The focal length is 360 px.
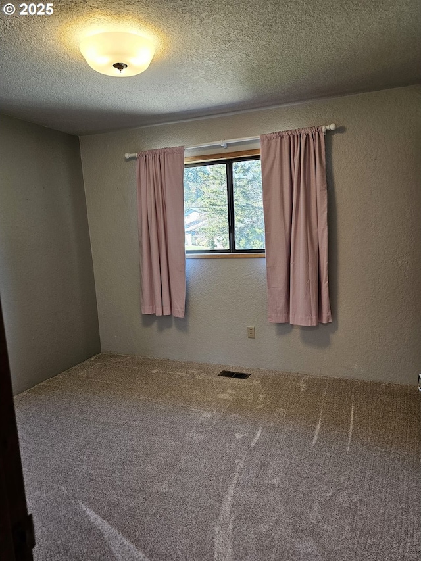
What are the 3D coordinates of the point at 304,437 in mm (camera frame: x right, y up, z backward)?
(586, -973, -2260)

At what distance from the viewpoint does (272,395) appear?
282cm

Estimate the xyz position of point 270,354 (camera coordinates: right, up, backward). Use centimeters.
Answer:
(55, -67, -332)

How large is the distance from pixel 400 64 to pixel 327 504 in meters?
2.54

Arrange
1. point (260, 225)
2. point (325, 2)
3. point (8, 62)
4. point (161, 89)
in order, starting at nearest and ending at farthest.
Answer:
point (325, 2), point (8, 62), point (161, 89), point (260, 225)

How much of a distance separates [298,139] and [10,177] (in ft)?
7.79

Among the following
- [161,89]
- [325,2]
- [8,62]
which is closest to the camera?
[325,2]

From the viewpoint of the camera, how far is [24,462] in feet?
6.93

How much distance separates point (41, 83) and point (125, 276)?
6.21 ft

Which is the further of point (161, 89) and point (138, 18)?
point (161, 89)

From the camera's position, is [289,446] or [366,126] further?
[366,126]

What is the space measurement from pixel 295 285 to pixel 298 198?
702 mm

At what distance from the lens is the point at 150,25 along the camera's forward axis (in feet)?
5.74

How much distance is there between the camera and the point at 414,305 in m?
2.82

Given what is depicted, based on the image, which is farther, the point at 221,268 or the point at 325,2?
the point at 221,268

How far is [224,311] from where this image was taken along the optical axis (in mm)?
3422

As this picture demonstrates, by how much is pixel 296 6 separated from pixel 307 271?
5.95ft

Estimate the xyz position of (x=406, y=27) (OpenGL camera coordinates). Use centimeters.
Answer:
(99, 128, -184)

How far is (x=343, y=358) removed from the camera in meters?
3.08

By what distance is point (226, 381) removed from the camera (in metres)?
3.13

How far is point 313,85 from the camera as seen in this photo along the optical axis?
101 inches

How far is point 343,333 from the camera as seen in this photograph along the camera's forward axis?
304 centimetres

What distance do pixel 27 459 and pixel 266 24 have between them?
8.83 ft
